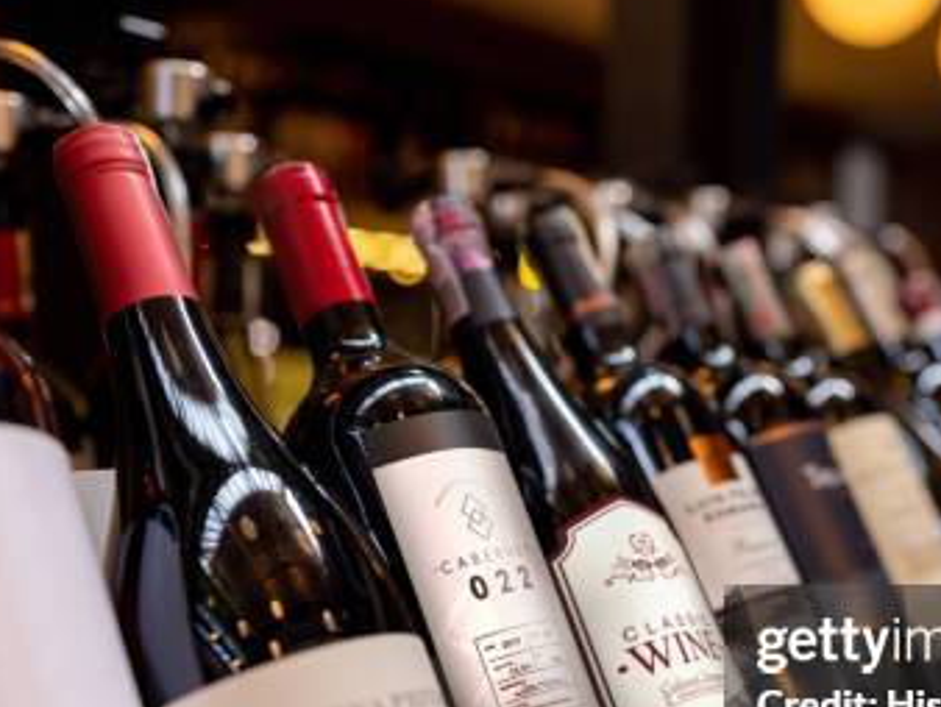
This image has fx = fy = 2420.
For this image, determine the depth of the label with crest design seen at (658,661).
[a] 155.1 cm [b] 82.5 cm [c] 291.3 cm
Answer:
b
Estimate depth: the red foil capsule seen at (118,218).
[a] 126.5 cm [b] 43.7 cm [c] 215.3 cm [d] 74.3 cm
Answer:
d
Depth of the dark glass wine bottle seen at (282,677) from the viewer?
[a] 33.9 cm [b] 134.1 cm [c] 67.5 cm [d] 266.6 cm
Answer:
c
Estimate depth: pixel (93,151).
[a] 73.9 cm [b] 151.1 cm
Answer:
a
From this vantage point, how far off is pixel (168,432)?
[a] 76.7 cm [b] 123.2 cm
Answer:
a
How far off is pixel (382,455) from whoever took this picture?
[a] 78.5 cm [b] 36.0 cm
Answer:
a
Looking at this photo, what's the depth of pixel (257,471)?
[a] 110.7 cm [b] 76.5 cm
Answer:
b
